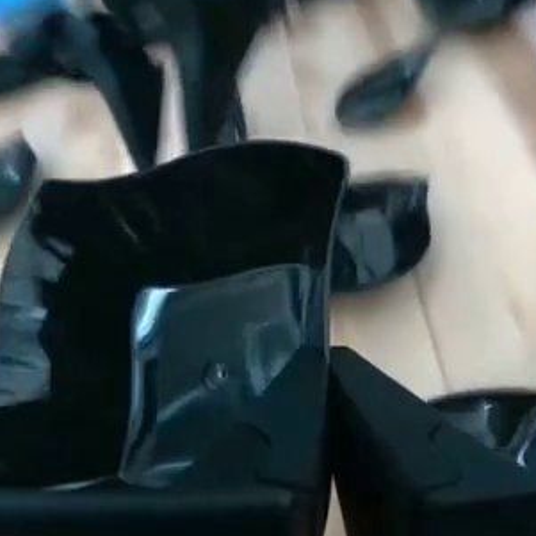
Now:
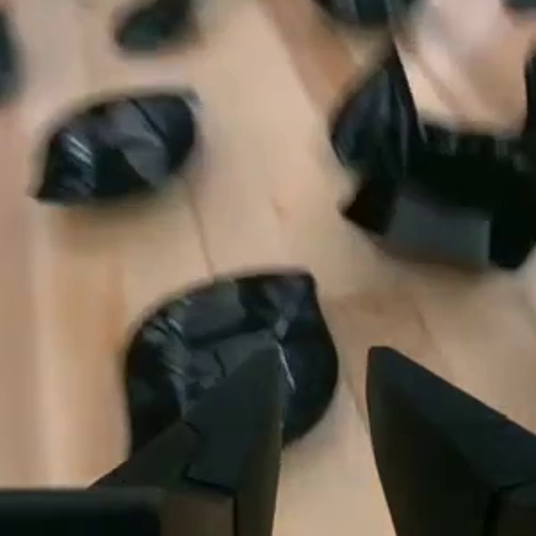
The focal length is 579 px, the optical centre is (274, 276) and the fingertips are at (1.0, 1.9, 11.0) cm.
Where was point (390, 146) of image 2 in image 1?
out of view
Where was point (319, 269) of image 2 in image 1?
out of view
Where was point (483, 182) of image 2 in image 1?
out of view
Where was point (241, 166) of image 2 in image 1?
[471, 260]
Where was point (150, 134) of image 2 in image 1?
[383, 230]
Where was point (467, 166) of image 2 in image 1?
out of view
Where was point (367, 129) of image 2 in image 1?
out of view
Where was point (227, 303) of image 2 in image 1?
[468, 421]
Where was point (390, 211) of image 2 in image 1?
out of view
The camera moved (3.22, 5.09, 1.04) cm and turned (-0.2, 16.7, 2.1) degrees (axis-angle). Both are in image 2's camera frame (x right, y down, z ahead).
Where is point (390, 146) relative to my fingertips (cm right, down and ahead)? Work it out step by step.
In image 1: out of view, so can't triangulate
Estimated depth ≈ 30.4 cm
Right of the camera = (x - centre x) · depth / focal length = (390 - 274) · 30.4 / 579 = 6.1 cm
Down from the camera = (y - centre y) · depth / focal length = (146 - 276) · 30.4 / 579 = -6.8 cm
From the fingertips = (right, down, depth) - fingertips = (6.1, -6.8, 30.4) - (1.0, 1.9, 11.0) = (5.1, -8.7, 19.4) cm
Would the fingertips close on that exact spot? no
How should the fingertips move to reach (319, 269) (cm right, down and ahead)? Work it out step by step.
In image 1: out of view, so can't triangulate
Estimated depth ≈ 29.1 cm
Right of the camera = (x - centre x) · depth / focal length = (319 - 274) · 29.1 / 579 = 2.3 cm
Down from the camera = (y - centre y) · depth / focal length = (269 - 276) · 29.1 / 579 = -0.4 cm
From the fingertips = (right, down, depth) - fingertips = (2.3, -0.4, 29.1) - (1.0, 1.9, 11.0) = (1.3, -2.3, 18.1) cm
Would the fingertips close on that exact spot? no
